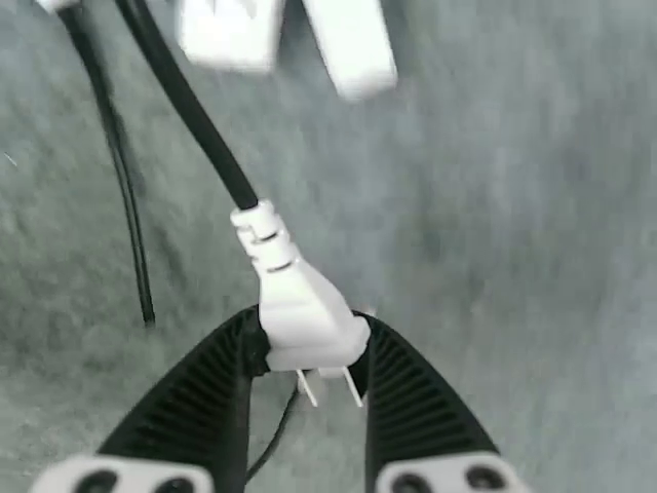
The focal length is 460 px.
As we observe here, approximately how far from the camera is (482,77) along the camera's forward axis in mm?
190

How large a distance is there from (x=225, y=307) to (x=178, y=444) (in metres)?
0.14

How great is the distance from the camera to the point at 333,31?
15.1 centimetres

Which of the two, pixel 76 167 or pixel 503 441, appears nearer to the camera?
pixel 76 167

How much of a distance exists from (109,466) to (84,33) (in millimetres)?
158

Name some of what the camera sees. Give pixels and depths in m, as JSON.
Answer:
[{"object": "white two-prong plug", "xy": [301, 303], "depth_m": 0.114}, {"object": "grey felt tabletop", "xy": [512, 205], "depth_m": 0.217}]

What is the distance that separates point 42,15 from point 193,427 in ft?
0.53

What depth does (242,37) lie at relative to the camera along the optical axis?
0.511ft

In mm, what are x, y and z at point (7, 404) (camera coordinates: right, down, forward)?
(-168, 80, 234)

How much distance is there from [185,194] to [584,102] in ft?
0.58

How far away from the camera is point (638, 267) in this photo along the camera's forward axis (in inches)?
9.50

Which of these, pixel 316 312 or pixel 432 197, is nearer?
pixel 316 312

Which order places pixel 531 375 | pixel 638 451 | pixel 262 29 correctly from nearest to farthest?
pixel 262 29
pixel 531 375
pixel 638 451

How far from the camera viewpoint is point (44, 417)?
24.1cm

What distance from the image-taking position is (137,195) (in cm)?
19.5

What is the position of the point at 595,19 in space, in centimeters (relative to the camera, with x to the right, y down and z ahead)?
(10.3, -9.1, 18.5)

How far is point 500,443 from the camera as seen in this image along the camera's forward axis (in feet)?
0.94

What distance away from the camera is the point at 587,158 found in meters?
0.21
